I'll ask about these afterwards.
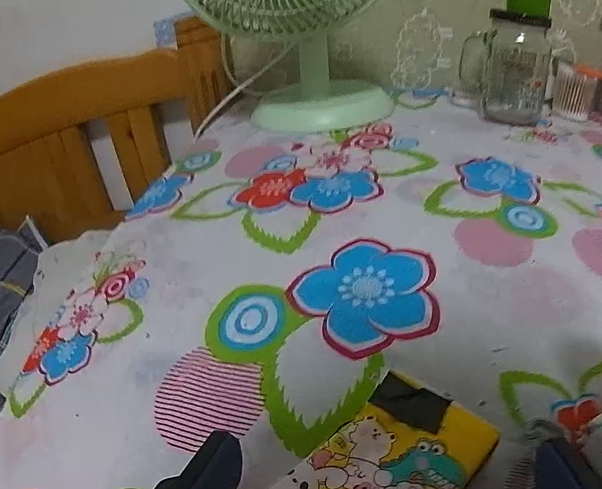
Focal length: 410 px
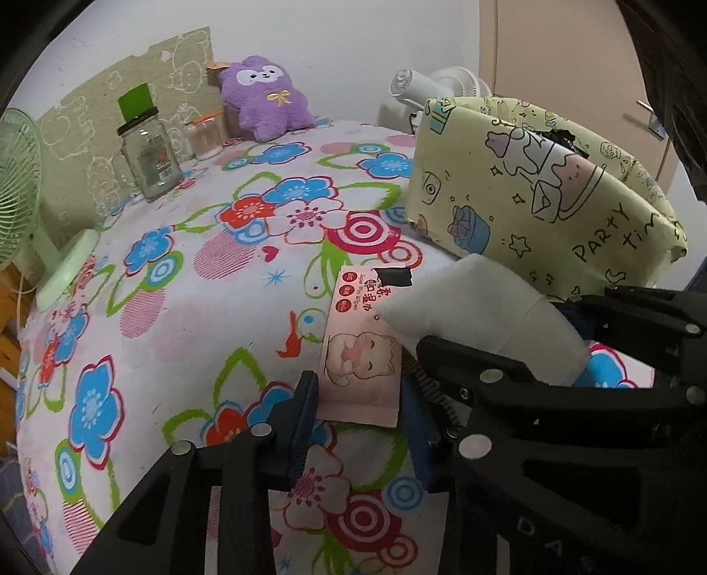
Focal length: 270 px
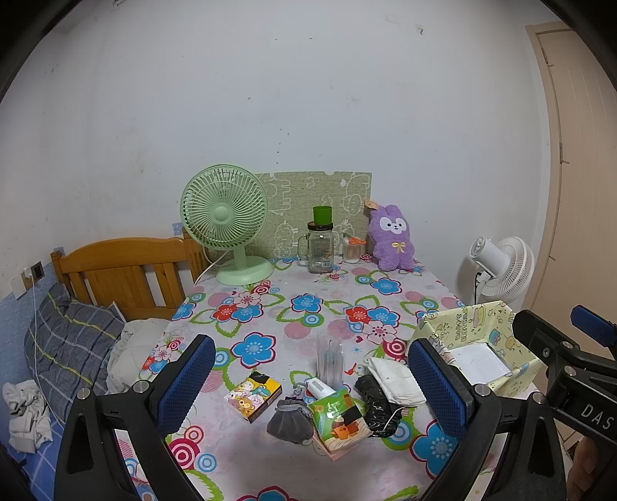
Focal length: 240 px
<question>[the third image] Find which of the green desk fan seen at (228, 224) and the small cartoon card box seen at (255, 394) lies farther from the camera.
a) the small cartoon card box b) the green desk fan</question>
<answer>b) the green desk fan</answer>
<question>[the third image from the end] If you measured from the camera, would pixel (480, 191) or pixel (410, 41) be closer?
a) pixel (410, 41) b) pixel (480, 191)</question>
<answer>b) pixel (480, 191)</answer>
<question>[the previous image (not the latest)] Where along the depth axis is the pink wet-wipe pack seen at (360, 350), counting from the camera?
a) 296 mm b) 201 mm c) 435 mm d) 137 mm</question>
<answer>d) 137 mm</answer>
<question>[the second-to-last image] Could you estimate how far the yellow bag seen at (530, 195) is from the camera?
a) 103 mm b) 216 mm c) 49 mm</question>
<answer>a) 103 mm</answer>
